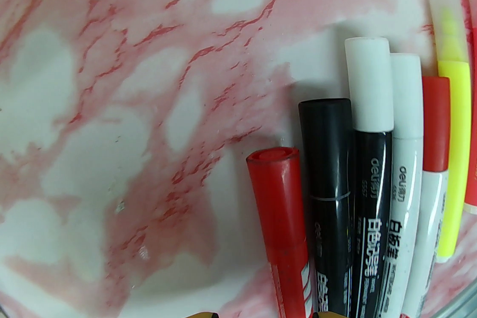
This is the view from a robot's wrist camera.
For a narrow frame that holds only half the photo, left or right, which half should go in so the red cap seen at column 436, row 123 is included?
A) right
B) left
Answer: A)
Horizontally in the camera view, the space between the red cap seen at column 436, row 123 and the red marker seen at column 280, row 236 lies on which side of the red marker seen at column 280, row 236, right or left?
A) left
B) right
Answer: B)
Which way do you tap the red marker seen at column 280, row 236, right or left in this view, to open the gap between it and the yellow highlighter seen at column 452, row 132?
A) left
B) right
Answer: A)
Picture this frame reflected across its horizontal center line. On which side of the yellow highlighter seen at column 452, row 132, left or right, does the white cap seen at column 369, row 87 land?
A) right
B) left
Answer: B)
